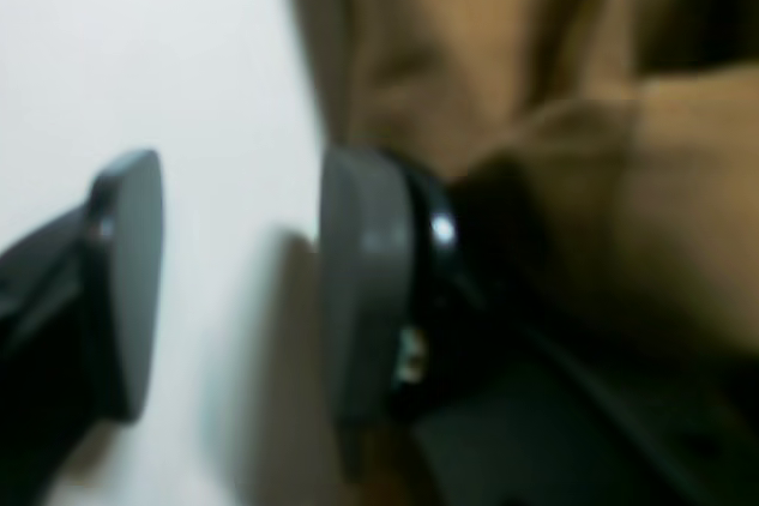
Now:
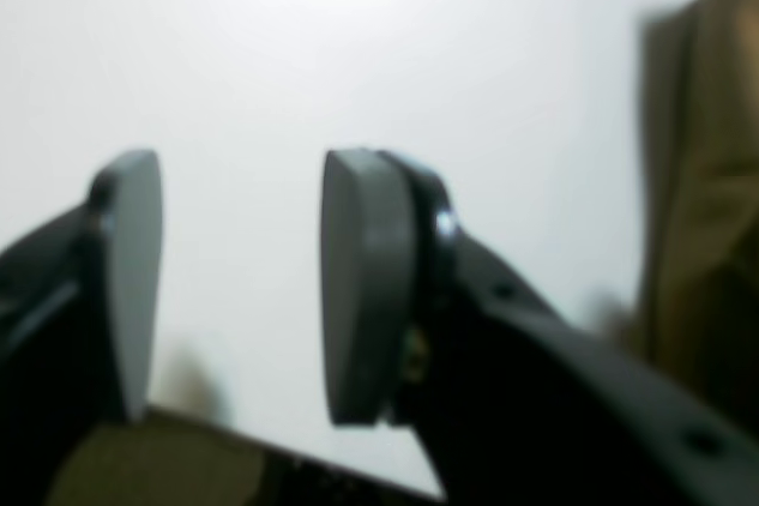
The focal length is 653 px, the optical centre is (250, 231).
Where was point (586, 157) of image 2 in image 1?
[219, 75]
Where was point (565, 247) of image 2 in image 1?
[211, 210]
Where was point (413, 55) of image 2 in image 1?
out of view
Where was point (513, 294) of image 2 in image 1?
on the gripper
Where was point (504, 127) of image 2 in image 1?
[83, 51]
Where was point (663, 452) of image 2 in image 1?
on the gripper
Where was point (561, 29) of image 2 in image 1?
out of view
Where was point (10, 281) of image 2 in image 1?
on the gripper
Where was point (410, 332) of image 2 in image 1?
on the gripper
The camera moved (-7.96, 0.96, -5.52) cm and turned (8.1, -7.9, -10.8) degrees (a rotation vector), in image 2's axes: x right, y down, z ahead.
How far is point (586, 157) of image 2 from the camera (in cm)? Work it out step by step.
In image 1: (219, 75)
Lens distortion: small
Without the rotation = (219, 75) rotated by (-8.1, 7.9, 10.8) degrees = (329, 174)
Shift in x = 329 - 586 = -257 px
Pixels from centre = 329 - 250 = 79 px
Depth = (focal length * move right - pixels from centre * move ahead) / shift = (653 * (-7.96) - 79 * (-5.52)) / (-257) = (-5197.88 - (-436.08)) / (-257) = -4761.8 / (-257) = 18.5 cm
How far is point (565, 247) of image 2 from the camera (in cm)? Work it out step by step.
In image 1: (211, 210)
Lens distortion: small
Without the rotation = (211, 210) rotated by (-8.1, 7.9, 10.8) degrees = (297, 304)
Shift in x = 297 - 565 = -268 px
Pixels from centre = 297 - 250 = 47 px
Depth = (focal length * move right - pixels from centre * move ahead) / shift = (653 * (-7.96) - 47 * (-5.52)) / (-268) = (-5197.88 - (-259.44)) / (-268) = -4938.44 / (-268) = 18.4 cm
